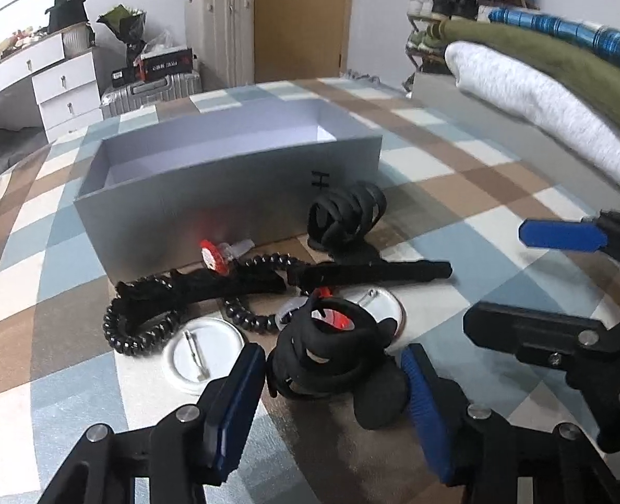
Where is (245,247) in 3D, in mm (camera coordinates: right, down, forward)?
(-37, -3, 183)

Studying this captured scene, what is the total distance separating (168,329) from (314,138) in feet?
0.66

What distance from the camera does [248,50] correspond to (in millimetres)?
1427

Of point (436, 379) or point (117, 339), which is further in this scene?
point (117, 339)

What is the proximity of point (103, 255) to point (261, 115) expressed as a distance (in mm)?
160

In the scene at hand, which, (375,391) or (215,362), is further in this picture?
(215,362)

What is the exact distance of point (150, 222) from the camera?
153 mm

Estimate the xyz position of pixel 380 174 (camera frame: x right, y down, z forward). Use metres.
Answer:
(0.063, -0.071, 0.282)

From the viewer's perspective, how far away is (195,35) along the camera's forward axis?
4.354 feet

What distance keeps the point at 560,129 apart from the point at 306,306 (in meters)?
0.38

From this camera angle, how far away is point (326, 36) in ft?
6.62

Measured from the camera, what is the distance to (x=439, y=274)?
6.82 inches

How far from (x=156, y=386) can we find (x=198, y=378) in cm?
2.2

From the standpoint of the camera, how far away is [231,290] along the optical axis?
158 mm

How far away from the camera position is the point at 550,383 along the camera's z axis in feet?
0.42

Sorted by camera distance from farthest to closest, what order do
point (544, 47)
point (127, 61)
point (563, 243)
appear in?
point (127, 61)
point (544, 47)
point (563, 243)

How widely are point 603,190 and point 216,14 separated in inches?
65.35

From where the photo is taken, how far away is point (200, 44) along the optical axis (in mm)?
1303

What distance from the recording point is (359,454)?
11.1 centimetres

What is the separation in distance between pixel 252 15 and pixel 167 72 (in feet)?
1.79

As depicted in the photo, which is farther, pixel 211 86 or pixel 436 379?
pixel 211 86

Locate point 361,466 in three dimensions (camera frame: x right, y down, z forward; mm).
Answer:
(20, 85, 106)

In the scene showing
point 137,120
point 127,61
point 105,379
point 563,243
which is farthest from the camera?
point 127,61
